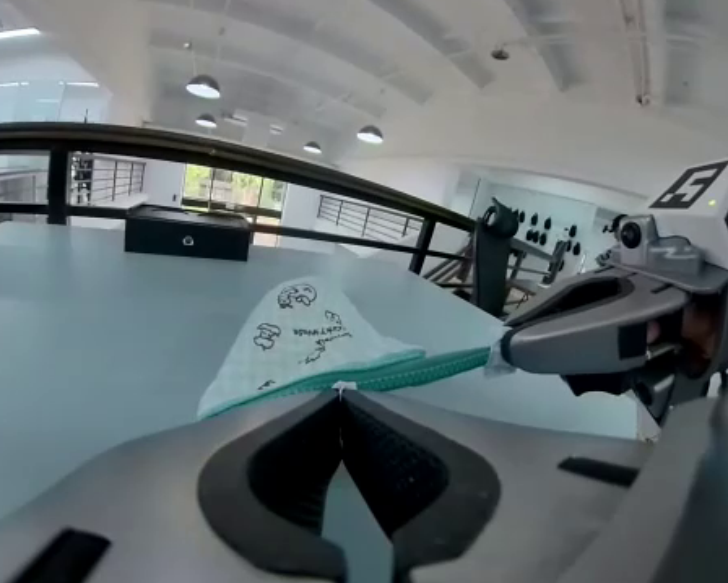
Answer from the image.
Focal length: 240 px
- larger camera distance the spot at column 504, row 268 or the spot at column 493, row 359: The spot at column 504, row 268
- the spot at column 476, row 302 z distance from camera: 1165 mm
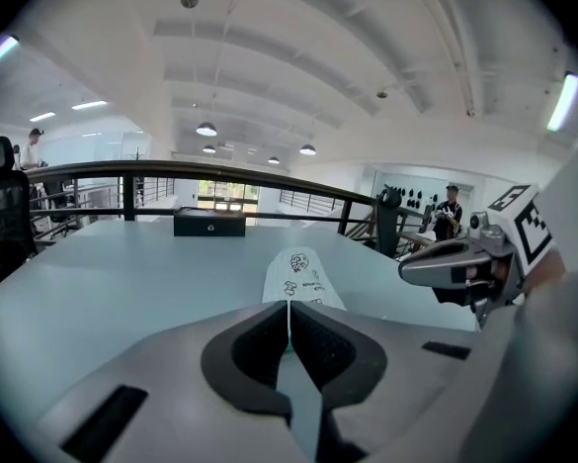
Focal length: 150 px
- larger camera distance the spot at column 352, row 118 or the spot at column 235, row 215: The spot at column 352, row 118
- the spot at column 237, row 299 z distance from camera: 254 mm
